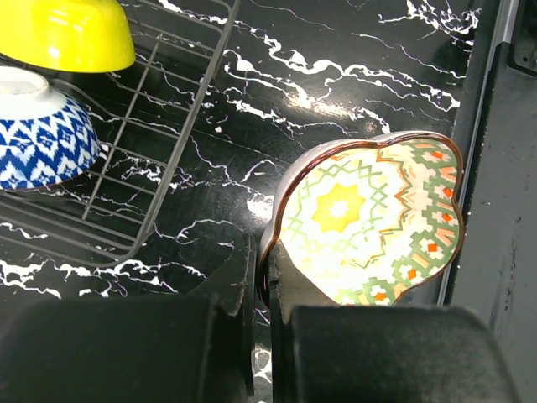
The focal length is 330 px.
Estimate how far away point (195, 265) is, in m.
0.330
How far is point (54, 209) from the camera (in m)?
0.323
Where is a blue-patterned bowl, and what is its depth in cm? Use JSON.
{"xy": [49, 143], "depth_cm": 23.9}
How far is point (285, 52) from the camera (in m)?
0.372
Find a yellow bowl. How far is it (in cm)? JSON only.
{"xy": [68, 35], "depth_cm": 24.6}
